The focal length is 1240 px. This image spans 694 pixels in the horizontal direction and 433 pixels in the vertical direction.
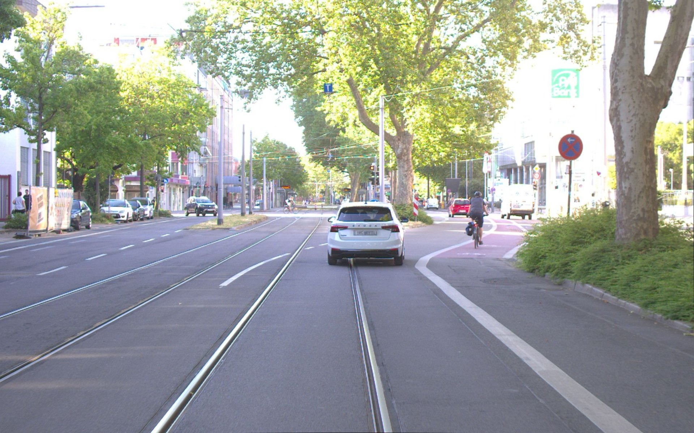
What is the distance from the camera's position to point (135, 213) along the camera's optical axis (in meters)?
76.2

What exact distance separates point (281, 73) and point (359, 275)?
4685cm

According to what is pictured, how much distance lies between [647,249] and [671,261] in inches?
87.9

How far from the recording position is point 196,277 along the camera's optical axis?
75.1 ft

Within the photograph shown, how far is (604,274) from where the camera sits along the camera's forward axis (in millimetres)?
20186

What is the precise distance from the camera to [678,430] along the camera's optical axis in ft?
26.7

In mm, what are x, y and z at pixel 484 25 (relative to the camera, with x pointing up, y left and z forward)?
(9552, -7190, 63584)

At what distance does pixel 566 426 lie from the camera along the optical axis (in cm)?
821

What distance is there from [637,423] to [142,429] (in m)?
3.32

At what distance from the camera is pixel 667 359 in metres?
11.8

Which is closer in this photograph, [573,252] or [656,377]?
[656,377]

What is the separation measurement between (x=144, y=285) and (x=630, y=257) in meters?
8.00

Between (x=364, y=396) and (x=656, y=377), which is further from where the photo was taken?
(x=656, y=377)

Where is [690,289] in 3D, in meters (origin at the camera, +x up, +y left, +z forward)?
(-0.95, -4.29, 15.40)

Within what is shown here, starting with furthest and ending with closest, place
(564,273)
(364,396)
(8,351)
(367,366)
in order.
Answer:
(564,273) → (8,351) → (367,366) → (364,396)

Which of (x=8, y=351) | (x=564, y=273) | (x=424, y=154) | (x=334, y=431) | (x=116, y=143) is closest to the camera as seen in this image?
(x=334, y=431)

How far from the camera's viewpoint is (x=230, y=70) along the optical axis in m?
67.6

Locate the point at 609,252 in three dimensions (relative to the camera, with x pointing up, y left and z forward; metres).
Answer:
(-0.67, -4.43, 20.70)

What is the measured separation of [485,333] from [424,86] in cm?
4812

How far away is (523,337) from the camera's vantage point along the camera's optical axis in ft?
44.6

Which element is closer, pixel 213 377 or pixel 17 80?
pixel 213 377

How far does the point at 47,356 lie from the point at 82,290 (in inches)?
317

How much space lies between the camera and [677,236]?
20665 mm
